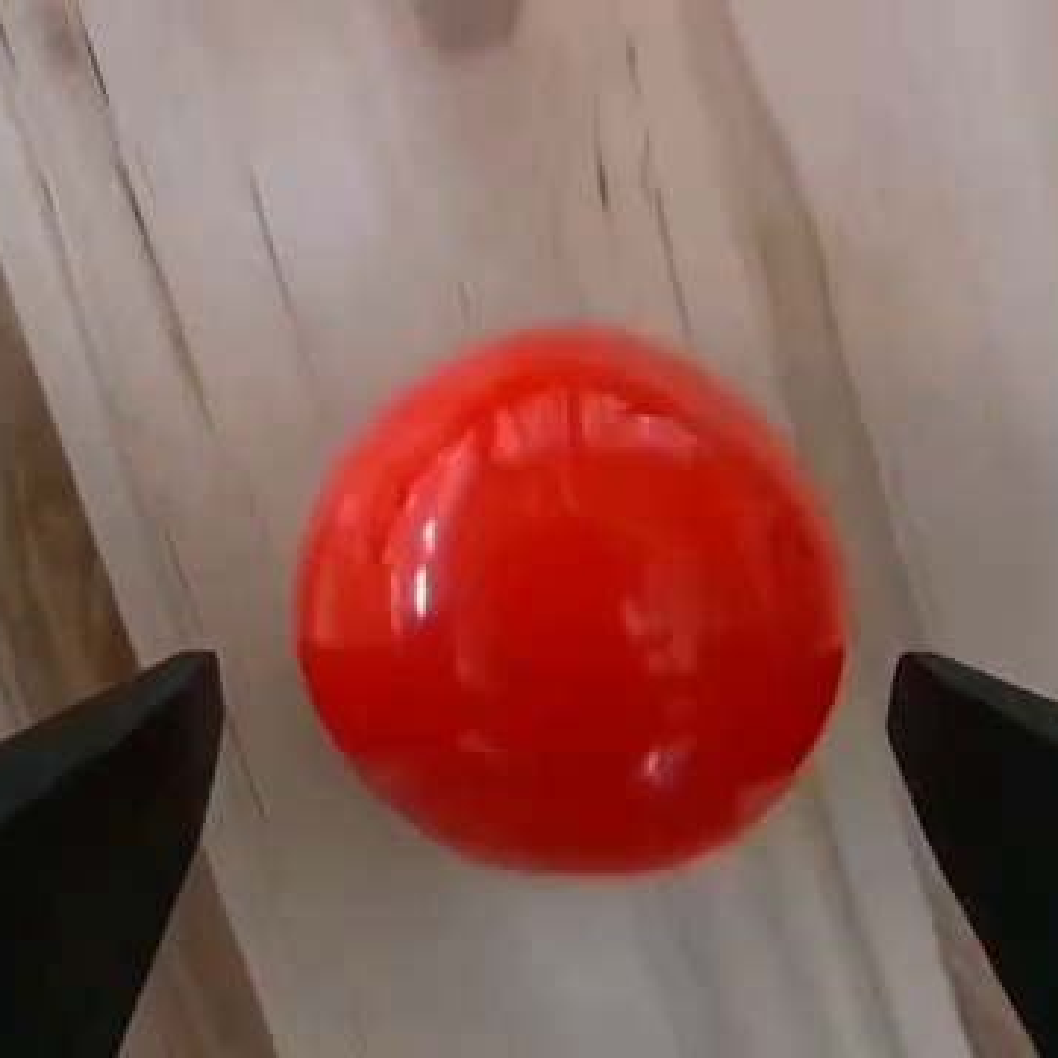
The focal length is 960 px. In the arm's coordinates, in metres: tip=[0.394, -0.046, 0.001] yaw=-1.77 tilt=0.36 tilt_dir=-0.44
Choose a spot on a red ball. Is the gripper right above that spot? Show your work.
Red ball: pixel (574, 618)
Spot straight below the gripper: (579, 703)
Offset right in the picture ≈ -0.004 m
Offset up in the picture ≈ 0.011 m
Picture right, in the arm's axes = (cos(yaw), sin(yaw)) = (cos(-1.77), sin(-1.77)) = (-0.198, -0.980)
Picture up, in the arm's axes = (-sin(yaw), cos(yaw)) = (0.980, -0.198)
Move = offset right * picture right + offset up * picture up = -0.004 * (-0.198, -0.980) + 0.011 * (0.980, -0.198) = (0.012, 0.002) m
Goal = tip + move = (0.394, -0.046) + (0.012, 0.002) = (0.406, -0.044) m
Distance to move = sqrt(0.012^2 + 0.002^2) = 0.012 m
Lined up (within 0.02 m)? 0.012 < 0.02, so yes
